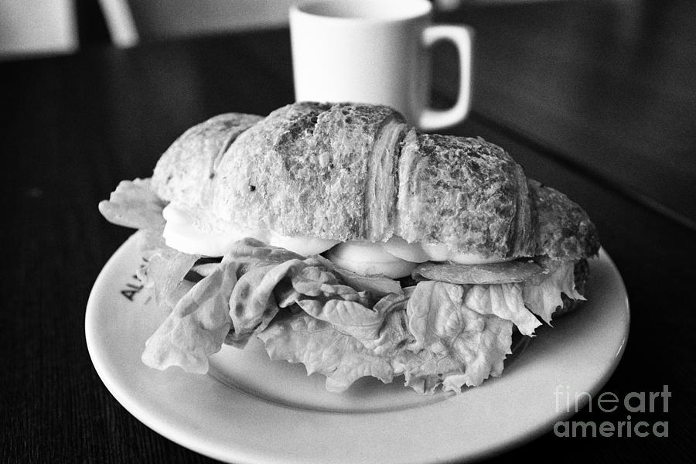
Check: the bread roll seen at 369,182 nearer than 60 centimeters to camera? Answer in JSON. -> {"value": true}
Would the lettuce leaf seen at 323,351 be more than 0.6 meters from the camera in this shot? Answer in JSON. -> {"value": false}
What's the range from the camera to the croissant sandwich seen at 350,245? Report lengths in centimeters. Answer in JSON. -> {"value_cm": 39.8}
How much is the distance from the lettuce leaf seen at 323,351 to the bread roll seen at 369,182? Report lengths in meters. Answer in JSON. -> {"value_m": 0.065}
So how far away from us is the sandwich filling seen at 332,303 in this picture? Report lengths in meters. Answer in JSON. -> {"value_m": 0.372}
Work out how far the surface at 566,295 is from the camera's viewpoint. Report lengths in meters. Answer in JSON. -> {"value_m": 0.395}
